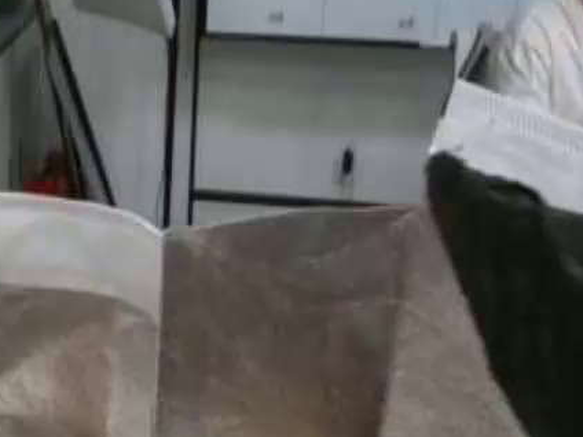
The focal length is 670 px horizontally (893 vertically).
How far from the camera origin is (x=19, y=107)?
89.52 inches

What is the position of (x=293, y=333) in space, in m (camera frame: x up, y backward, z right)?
(-0.034, -0.268, 0.000)

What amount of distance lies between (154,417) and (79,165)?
254.4 cm

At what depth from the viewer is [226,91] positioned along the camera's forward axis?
2.81 m

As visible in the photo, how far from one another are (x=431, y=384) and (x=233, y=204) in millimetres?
2652

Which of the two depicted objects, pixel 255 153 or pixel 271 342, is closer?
pixel 271 342

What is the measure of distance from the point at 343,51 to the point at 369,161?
1.266ft

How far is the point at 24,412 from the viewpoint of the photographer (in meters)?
0.27

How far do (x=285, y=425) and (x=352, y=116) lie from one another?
2.69 meters

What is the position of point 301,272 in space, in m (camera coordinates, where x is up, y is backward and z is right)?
(-0.015, -0.258, 0.003)

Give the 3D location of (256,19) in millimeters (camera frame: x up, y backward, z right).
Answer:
(579, -2612, -141)

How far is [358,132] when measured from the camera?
9.719ft

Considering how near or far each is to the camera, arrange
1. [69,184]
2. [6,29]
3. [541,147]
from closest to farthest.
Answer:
[541,147] → [6,29] → [69,184]

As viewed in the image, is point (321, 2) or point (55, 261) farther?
point (321, 2)

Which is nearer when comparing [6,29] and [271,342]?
[271,342]

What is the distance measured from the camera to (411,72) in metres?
2.93

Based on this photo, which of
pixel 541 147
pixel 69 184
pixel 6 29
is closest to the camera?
pixel 541 147

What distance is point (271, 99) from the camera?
285.4 cm

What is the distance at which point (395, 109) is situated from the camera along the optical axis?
2963 mm

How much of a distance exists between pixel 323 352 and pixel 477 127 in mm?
87

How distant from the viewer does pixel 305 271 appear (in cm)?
25.8

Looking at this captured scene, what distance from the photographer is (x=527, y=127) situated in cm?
23.8

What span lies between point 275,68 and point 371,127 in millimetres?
461
